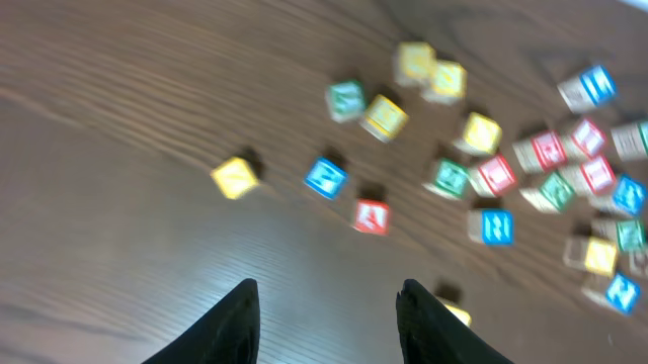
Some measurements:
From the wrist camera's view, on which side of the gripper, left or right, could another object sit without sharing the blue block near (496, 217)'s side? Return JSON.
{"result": "left"}
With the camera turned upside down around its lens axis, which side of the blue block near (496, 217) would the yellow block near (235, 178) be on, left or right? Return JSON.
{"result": "right"}
